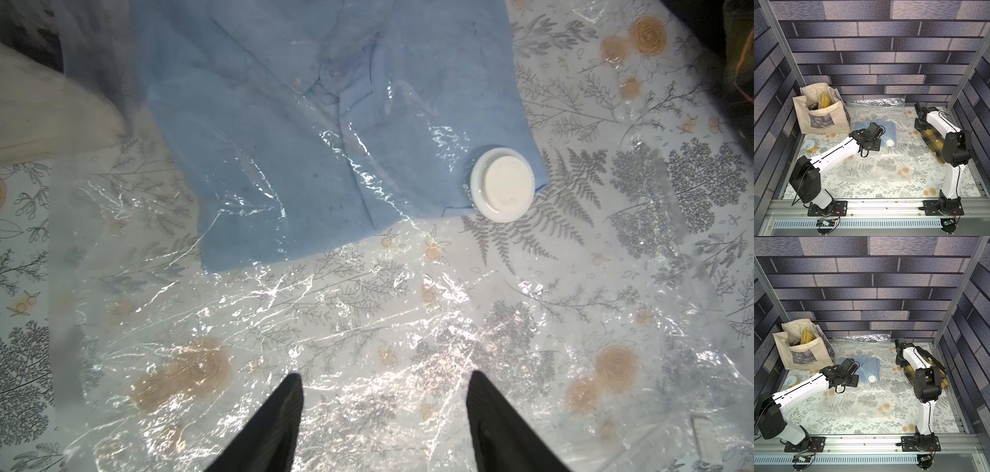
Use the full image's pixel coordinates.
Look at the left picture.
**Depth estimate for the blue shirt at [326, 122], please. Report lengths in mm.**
231 millimetres, roughly.

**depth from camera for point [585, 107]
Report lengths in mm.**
That's 248 millimetres.

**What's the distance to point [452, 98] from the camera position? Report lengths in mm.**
I'd say 240 millimetres.

